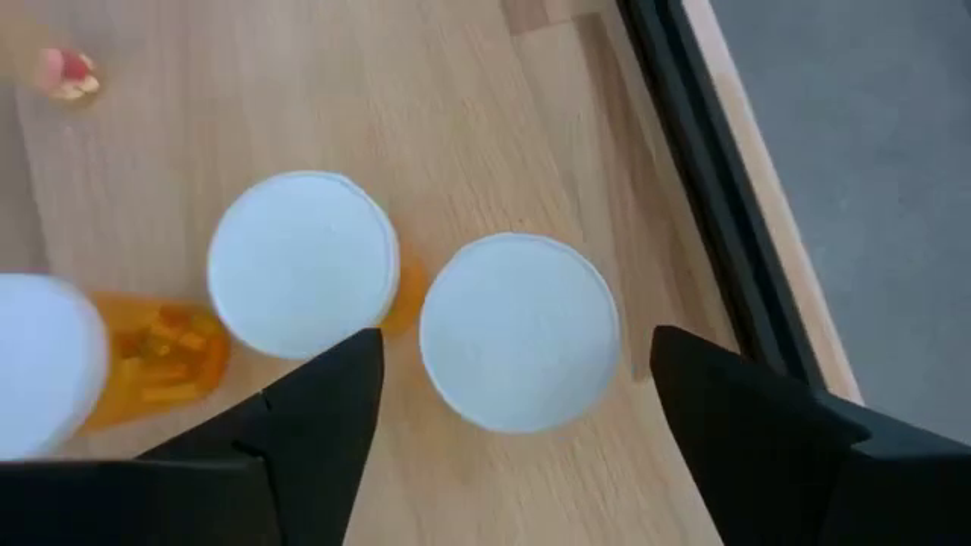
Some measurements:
Estimate how far the white-capped medicine bottle at 518,349 sits to the left or right of the gripper tips. (in mm) -> It comes to 3 mm to the left.
